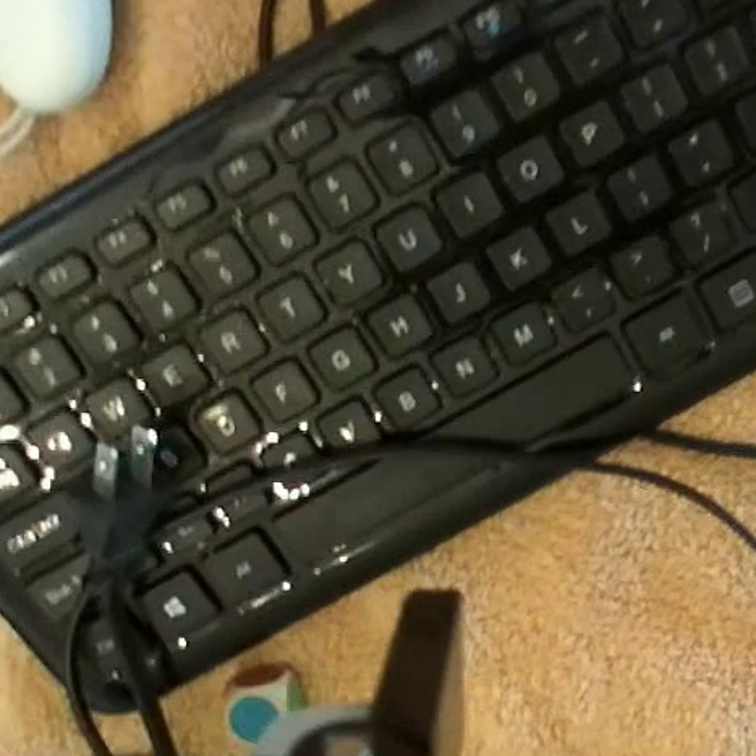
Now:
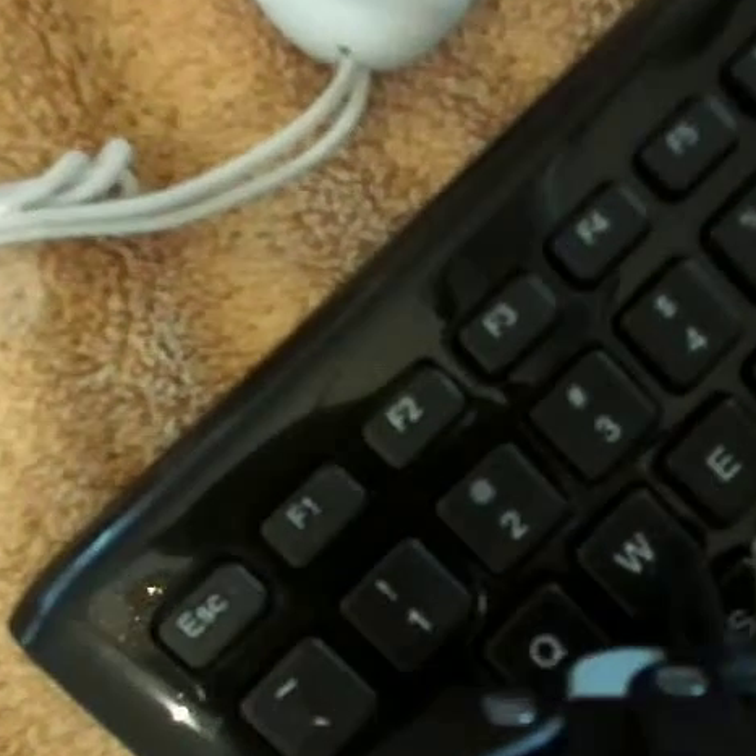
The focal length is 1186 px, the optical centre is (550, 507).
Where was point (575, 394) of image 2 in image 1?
[95, 321]
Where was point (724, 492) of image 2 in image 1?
[169, 391]
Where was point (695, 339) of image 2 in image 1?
[167, 309]
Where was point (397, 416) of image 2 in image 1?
out of view
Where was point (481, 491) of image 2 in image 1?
[35, 357]
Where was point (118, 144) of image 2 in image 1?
out of view
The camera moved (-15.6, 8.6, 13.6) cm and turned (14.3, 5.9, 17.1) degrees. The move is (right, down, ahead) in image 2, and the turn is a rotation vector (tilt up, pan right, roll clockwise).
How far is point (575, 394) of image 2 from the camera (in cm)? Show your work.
In image 1: (95, 321)
Lens distortion: small
With the camera's turn undone = (95, 321) rotated by (-14.3, -5.9, -17.1) degrees = (-46, 782)
Shift in x = -46 - 575 = -621 px
Pixels from centre = -46 - 550 = -596 px
Depth = (focal length × move right - pixels from centre × move ahead) / shift = (1186 × (-15.6) - (-596) × 13.6) / (-621) = (-18501.6 - (-8105.6)) / (-621) = -10396 / (-621) = 16.7 cm
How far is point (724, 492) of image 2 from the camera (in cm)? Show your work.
In image 1: (169, 391)
Lens distortion: small
With the camera's turn undone = (169, 391) rotated by (-14.3, -5.9, -17.1) degrees = (48, 830)
Shift in x = 48 - 724 = -676 px
Pixels from centre = 48 - 550 = -502 px
Depth = (focal length × move right - pixels from centre × move ahead) / shift = (1186 × (-15.6) - (-502) × 13.6) / (-676) = (-18501.6 - (-6827.2)) / (-676) = -11674.4 / (-676) = 17.3 cm
